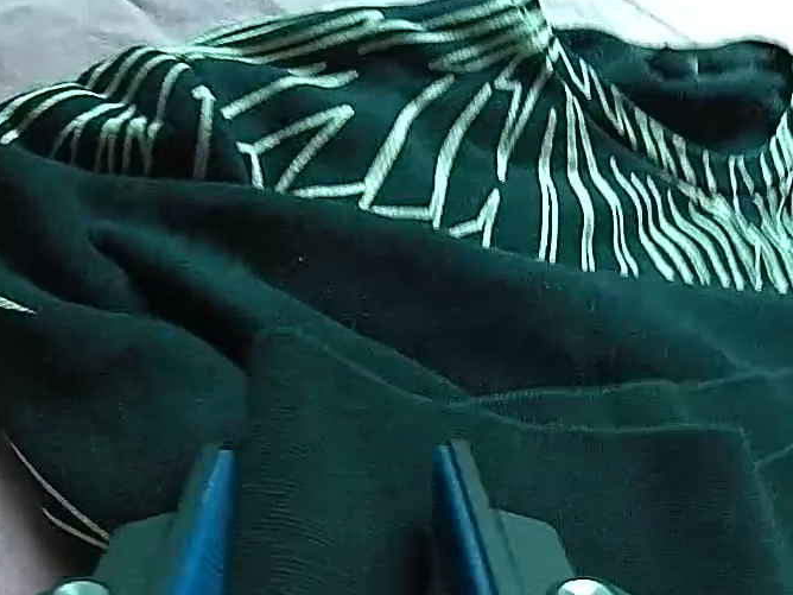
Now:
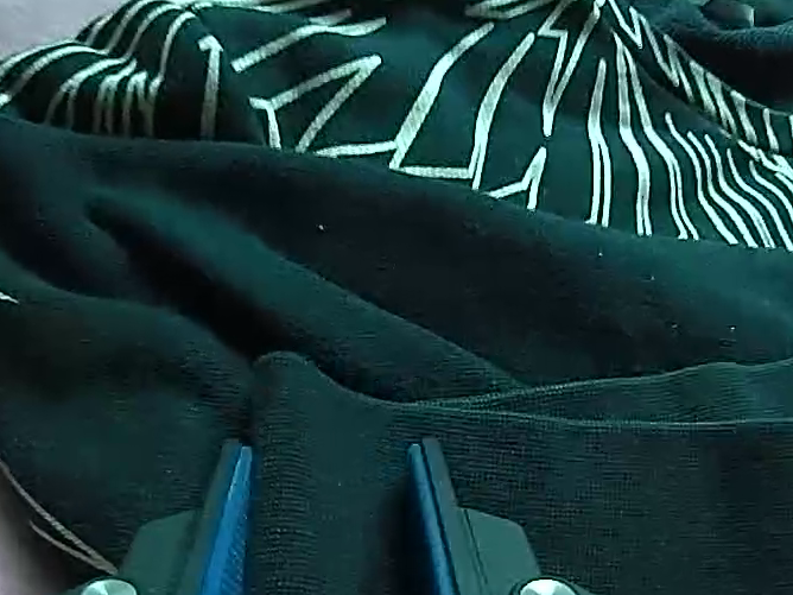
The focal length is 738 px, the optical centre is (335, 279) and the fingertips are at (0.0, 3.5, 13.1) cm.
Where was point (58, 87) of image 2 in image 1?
[63, 127]
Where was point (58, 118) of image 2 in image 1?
[63, 155]
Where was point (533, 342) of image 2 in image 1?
[490, 365]
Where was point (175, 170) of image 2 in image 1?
[172, 206]
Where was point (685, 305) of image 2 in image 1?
[624, 333]
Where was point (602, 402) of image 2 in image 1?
[549, 409]
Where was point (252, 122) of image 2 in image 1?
[239, 165]
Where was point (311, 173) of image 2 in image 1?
[295, 213]
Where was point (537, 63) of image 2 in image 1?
[492, 113]
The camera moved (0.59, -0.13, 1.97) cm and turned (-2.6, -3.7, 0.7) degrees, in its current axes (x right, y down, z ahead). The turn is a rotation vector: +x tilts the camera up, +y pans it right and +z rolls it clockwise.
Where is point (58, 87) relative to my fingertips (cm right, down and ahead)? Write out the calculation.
Same point in image 1: (63, 127)
Lens distortion: large, but it mostly cancels out here
Without the rotation = (63, 127) rotated by (2.6, 3.7, -0.7) degrees = (111, 98)
Disparity in x = 111 - 58 = 53 px
Pixels from centre = 111 - 335 = -224 px
Depth = (focal length × move right - pixels from centre × move ahead) / disparity = (738 × 0.59 - (-224) × 1.97) / 53 = (435.42 - (-441.28)) / 53 = 876.7 / 53 = 16.5 cm
Right of the camera ≈ -6.7 cm
Down from the camera ≈ -4.6 cm
Offset = (right, down, depth) - fingertips = (-6.7, -4.6, 16.5) - (0.0, 3.5, 13.1) = (-6.7, -8.1, 3.4) cm
Between the fingers? no
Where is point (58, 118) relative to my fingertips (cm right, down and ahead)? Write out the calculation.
Same point in image 1: (63, 155)
Lens distortion: large, but it mostly cancels out here
Without the rotation = (63, 155) rotated by (2.6, 3.7, -0.7) degrees = (112, 126)
Disparity in x = 112 - 58 = 54 px
Pixels from centre = 112 - 335 = -223 px
Depth = (focal length × move right - pixels from centre × move ahead) / disparity = (738 × 0.59 - (-223) × 1.97) / 54 = (435.42 - (-439.31)) / 54 = 874.73 / 54 = 16.2 cm
Right of the camera ≈ -6.5 cm
Down from the camera ≈ -3.8 cm
Offset = (right, down, depth) - fingertips = (-6.5, -3.8, 16.2) - (0.0, 3.5, 13.1) = (-6.5, -7.3, 3.1) cm
Between the fingers? no
